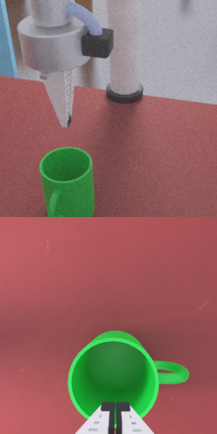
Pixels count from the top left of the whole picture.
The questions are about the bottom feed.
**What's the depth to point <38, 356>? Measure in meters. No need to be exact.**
0.29 meters.

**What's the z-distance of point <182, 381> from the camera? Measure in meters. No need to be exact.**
0.20 meters.

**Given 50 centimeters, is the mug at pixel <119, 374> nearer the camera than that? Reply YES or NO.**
YES.

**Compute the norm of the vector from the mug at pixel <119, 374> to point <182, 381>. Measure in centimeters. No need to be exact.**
10 centimeters.

